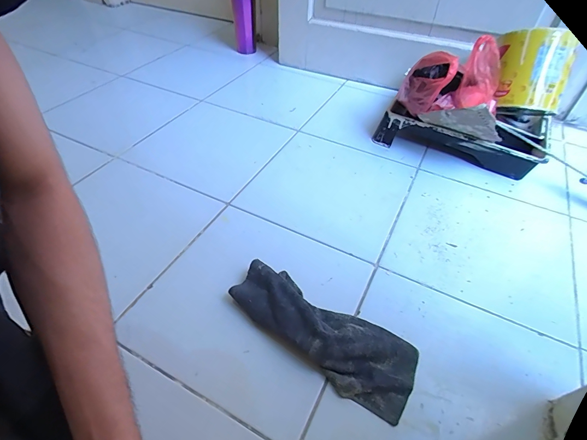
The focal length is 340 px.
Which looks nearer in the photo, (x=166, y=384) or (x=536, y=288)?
(x=166, y=384)

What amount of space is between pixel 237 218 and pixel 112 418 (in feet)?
1.24

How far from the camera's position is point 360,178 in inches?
28.58

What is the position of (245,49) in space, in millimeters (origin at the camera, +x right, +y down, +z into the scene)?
(-165, -580, 1150)

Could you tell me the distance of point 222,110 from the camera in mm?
929

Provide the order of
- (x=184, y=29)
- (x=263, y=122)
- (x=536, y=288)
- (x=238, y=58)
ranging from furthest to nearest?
(x=184, y=29), (x=238, y=58), (x=263, y=122), (x=536, y=288)

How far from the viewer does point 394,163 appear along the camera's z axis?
757 millimetres

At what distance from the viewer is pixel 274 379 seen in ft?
1.43

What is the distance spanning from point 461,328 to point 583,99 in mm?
739

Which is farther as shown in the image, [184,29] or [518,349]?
[184,29]

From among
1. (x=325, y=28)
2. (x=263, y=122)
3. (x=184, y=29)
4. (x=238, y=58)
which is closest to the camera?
(x=263, y=122)

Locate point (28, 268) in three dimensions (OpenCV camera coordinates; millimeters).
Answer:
(-231, 42, 294)

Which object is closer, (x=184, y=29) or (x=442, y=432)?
(x=442, y=432)

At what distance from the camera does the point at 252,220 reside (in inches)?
24.69

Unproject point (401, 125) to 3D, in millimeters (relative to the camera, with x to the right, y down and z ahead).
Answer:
(244, -214, 763)

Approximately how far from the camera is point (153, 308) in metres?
0.50

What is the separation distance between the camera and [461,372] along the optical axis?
0.45m

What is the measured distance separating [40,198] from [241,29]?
3.385 ft

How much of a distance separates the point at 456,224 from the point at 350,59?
2.183 ft

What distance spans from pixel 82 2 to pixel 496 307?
1.84 metres

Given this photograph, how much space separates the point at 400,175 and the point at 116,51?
1406 millimetres

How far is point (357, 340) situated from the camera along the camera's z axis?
44.0 cm

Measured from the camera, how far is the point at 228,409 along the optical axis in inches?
16.15
